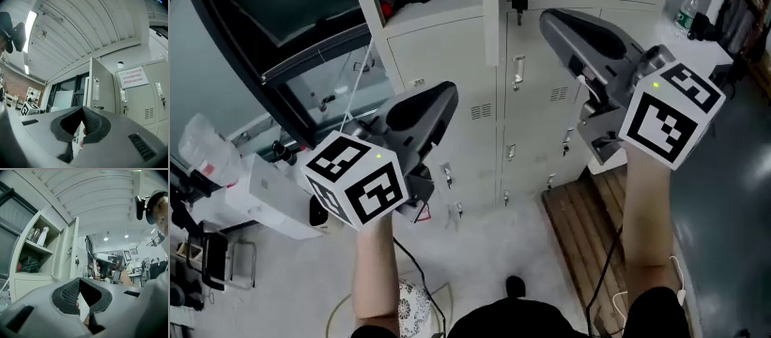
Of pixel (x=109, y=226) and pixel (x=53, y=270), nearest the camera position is pixel (x=53, y=270).
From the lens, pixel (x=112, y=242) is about 569.3 centimeters away.
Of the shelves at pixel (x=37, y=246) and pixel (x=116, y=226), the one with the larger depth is pixel (x=116, y=226).
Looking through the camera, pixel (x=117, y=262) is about 18.7 centimeters away.
